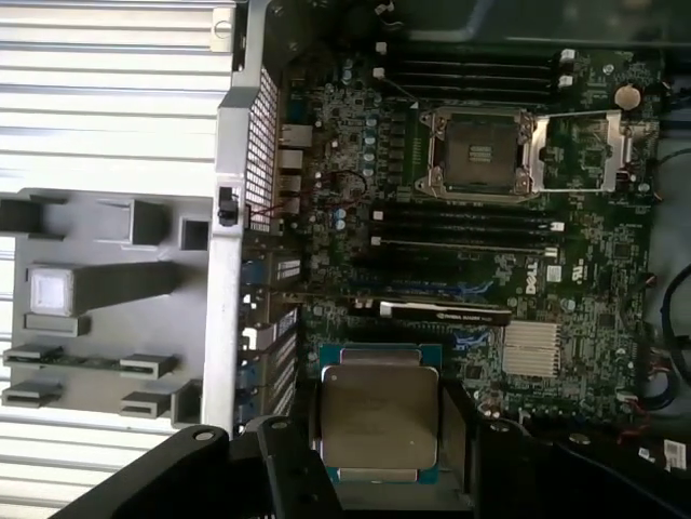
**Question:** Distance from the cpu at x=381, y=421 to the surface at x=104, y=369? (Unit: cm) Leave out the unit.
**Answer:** 31.9

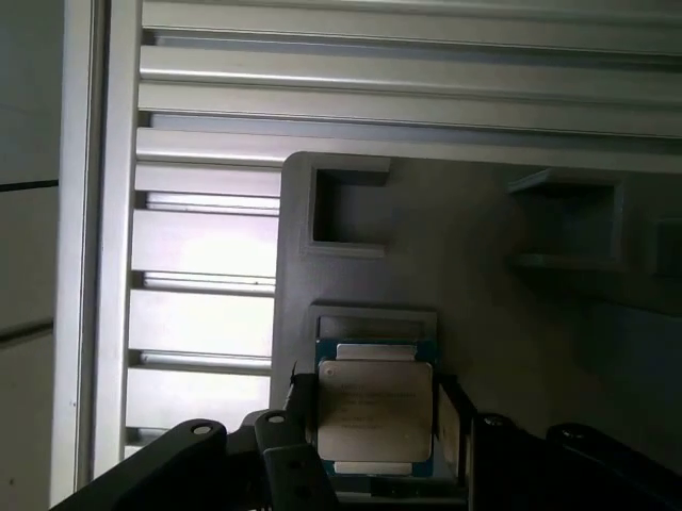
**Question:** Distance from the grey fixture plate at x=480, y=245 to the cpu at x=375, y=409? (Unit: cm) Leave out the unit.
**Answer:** 9.3

